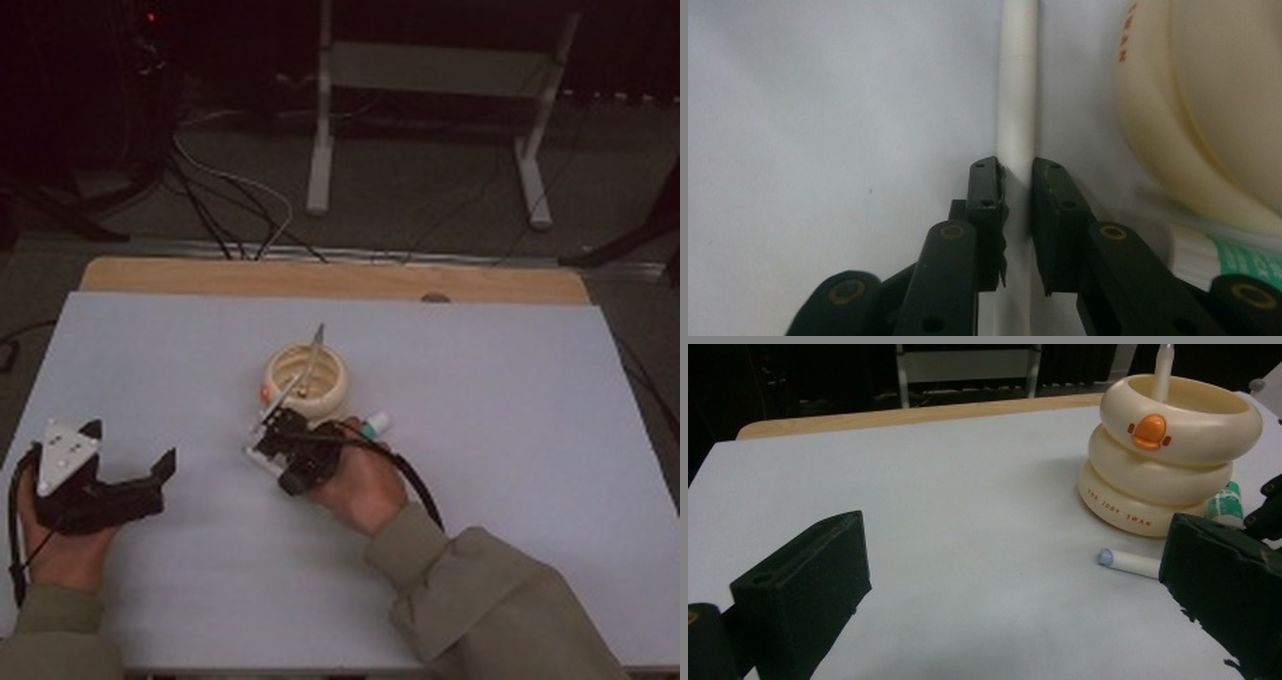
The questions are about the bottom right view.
Please determine how far apart the white pen-like tube located at x=1130, y=561 and the small green-and-white tube located at x=1226, y=503 are. I need it in inches. Format: JSON

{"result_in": 4.3}

Please determine how far apart the surface at x=722, y=514 and the surface at x=1023, y=417 are. I need it in inches. Format: JSON

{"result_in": 13.1}

Please determine how far apart the surface at x=880, y=632 and the surface at x=1218, y=533 are. I need it in inches. Format: JSON

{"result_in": 6.3}

